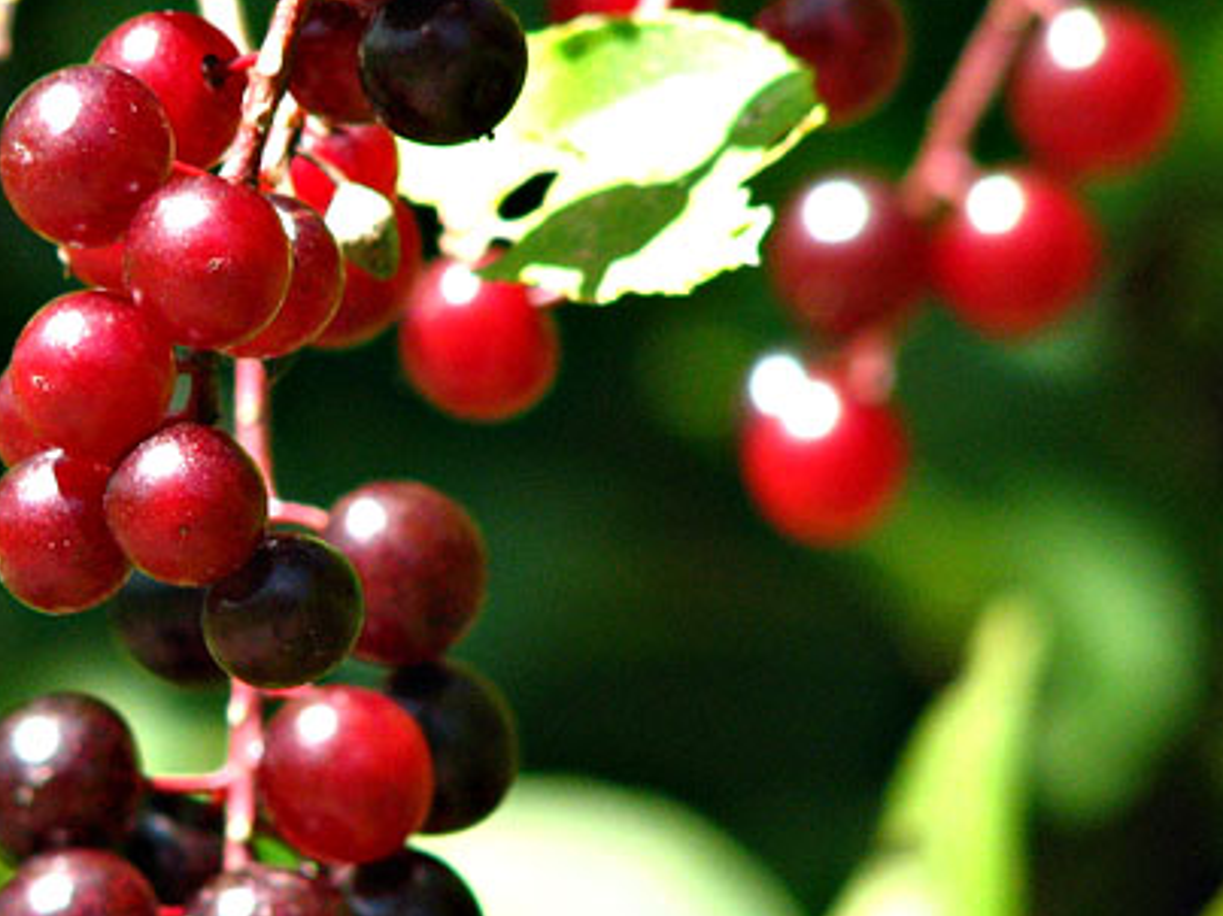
the sunlit green leaf seen at column 626, row 156 z-depth:
175 millimetres
camera range to the point at column 468, row 380:
205 millimetres
estimated depth of the point at column 59, row 371:
160 millimetres
the point at column 647, row 222 depth estimate:
173 millimetres
measured depth of the point at column 153, row 817:
181 millimetres
measured distance the sunlit green leaf seen at column 626, row 156 to the point at column 153, row 817:
37 millimetres
measured distance the point at column 59, row 371 to the point at column 468, row 380:
48 millimetres
